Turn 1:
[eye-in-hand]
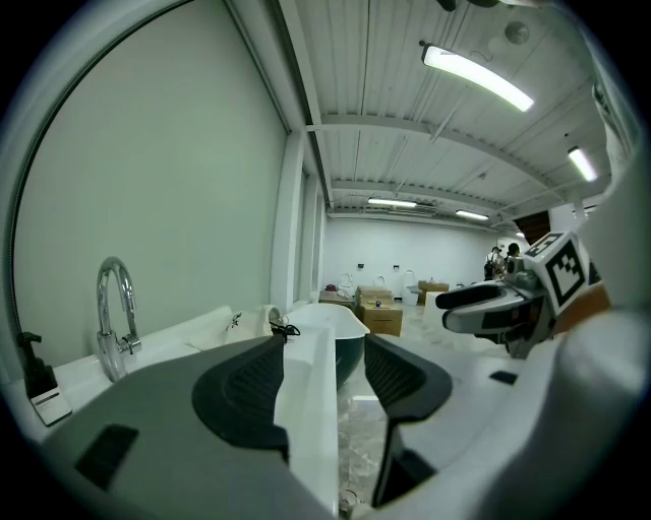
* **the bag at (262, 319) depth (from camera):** 0.43 meters
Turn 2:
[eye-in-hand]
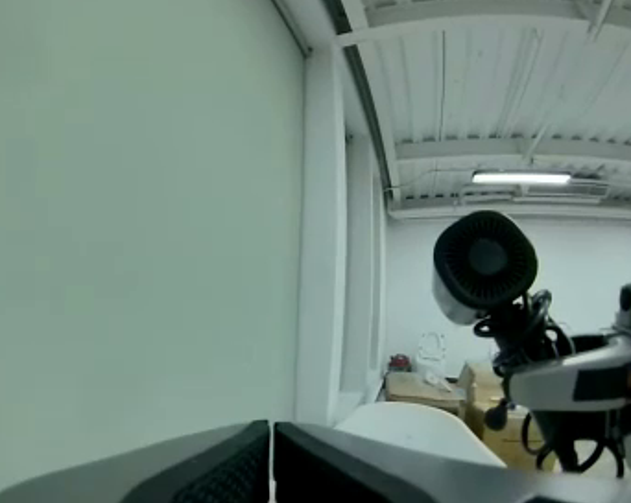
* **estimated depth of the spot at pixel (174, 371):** 0.51 meters
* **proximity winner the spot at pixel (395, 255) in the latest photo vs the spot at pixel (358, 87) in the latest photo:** the spot at pixel (358, 87) in the latest photo
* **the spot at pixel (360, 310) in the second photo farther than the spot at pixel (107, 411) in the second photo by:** 1.89 meters
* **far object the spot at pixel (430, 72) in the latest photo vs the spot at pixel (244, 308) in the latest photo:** the spot at pixel (430, 72) in the latest photo
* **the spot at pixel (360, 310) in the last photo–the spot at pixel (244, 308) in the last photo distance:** 1.56 meters
